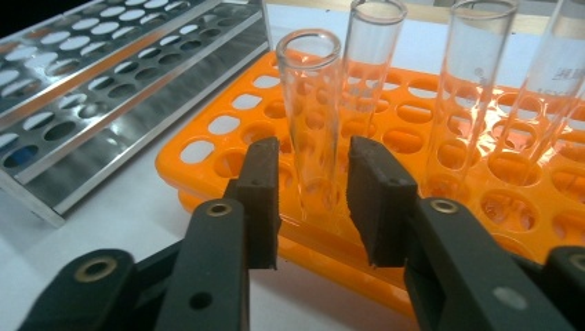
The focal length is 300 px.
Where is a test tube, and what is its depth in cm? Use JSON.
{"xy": [482, 17], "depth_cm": 7.5}
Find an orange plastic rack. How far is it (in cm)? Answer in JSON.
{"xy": [200, 160], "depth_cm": 14.9}
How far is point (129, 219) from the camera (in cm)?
18.5
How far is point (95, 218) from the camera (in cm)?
18.8
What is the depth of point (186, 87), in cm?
24.2
